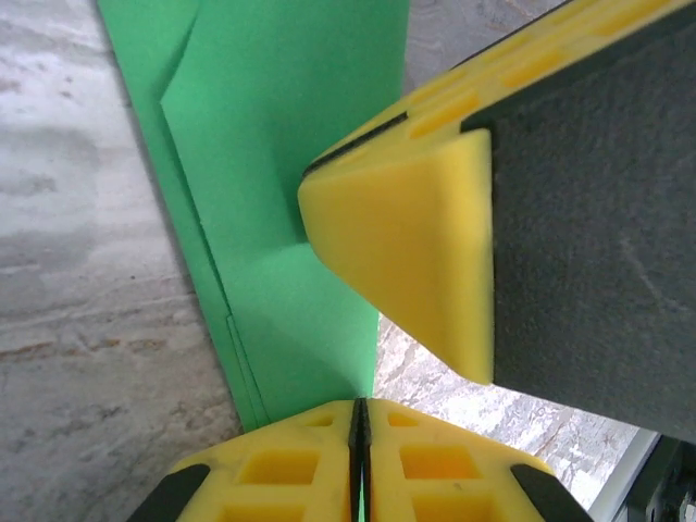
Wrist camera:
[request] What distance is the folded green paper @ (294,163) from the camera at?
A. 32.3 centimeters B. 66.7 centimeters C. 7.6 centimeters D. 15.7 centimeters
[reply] C
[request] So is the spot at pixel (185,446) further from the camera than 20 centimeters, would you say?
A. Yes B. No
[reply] B
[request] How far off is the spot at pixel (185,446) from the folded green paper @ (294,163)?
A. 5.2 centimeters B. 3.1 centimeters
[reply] A
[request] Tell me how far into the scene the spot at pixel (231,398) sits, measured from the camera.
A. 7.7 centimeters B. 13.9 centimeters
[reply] A
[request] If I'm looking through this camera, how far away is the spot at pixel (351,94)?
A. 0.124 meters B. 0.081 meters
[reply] B
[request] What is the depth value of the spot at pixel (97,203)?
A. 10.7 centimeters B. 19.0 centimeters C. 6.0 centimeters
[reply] C
